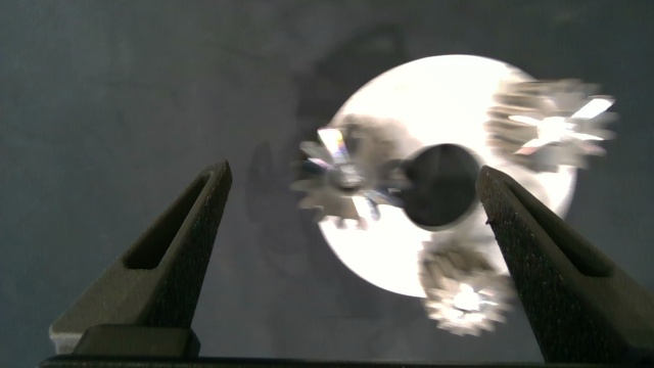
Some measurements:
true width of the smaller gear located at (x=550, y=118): 42 mm.
